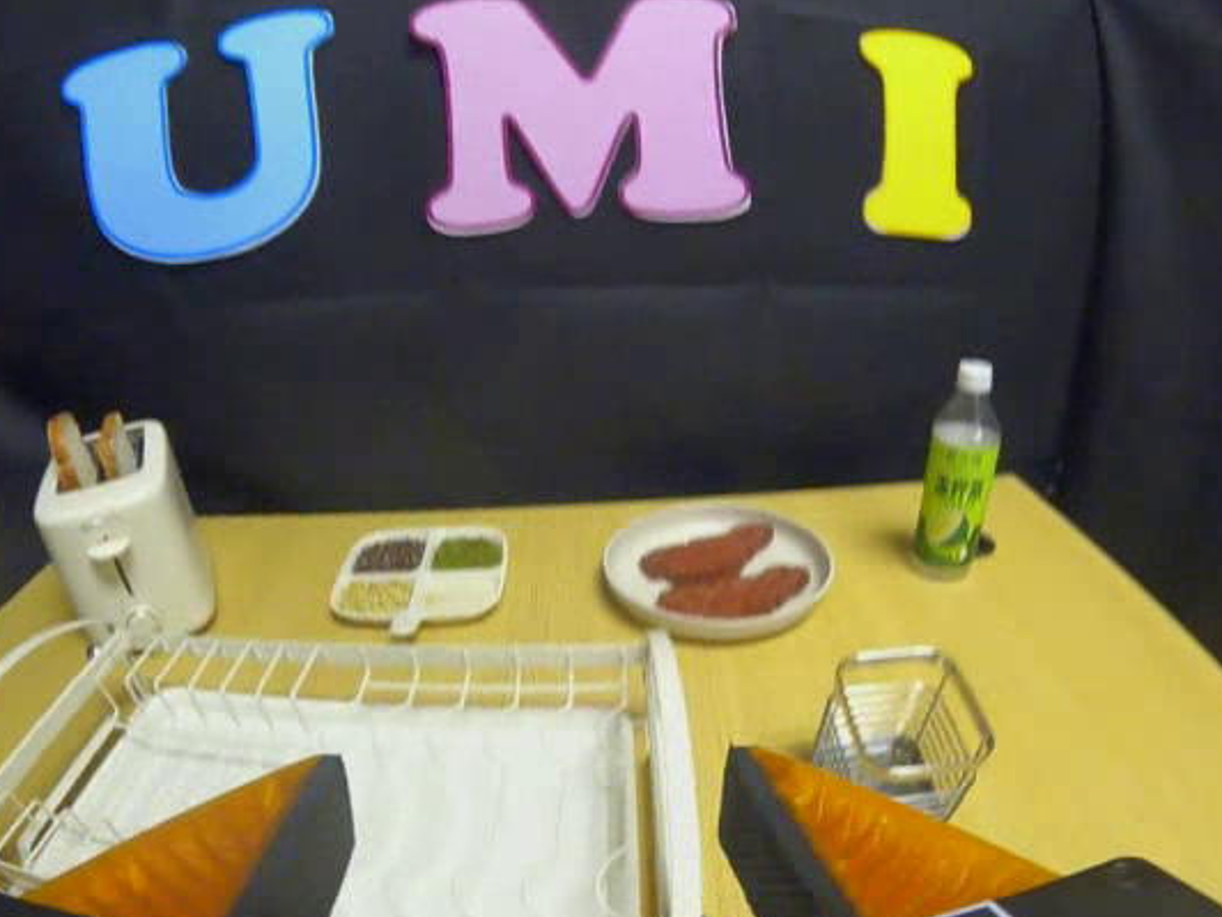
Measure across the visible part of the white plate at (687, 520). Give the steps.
True span ≈ 20.0 cm
Opposite edges: (602, 572), (832, 572)
Span in the image = 832 - 602 = 230 px
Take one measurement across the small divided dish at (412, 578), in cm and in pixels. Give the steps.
True span ≈ 15.6 cm
Opposite edges: (336, 581), (506, 581)
Span in the image = 506 - 336 = 170 px
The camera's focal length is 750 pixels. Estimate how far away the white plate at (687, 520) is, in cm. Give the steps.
Distance = focal length · true span / span in the image = 750 · 20.0 / 230 = 65.2 cm
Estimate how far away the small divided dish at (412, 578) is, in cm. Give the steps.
Distance = focal length · true span / span in the image = 750 · 15.6 / 170 = 68.8 cm
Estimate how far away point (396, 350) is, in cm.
78.2
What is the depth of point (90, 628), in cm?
57.8
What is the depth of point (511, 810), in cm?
39.0
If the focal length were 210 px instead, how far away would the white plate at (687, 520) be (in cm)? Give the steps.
Distance = focal length · true span / span in the image = 210 · 20.0 / 230 = 18.3 cm
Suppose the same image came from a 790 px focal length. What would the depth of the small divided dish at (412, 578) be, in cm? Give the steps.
Distance = focal length · true span / span in the image = 790 · 15.6 / 170 = 72.5 cm
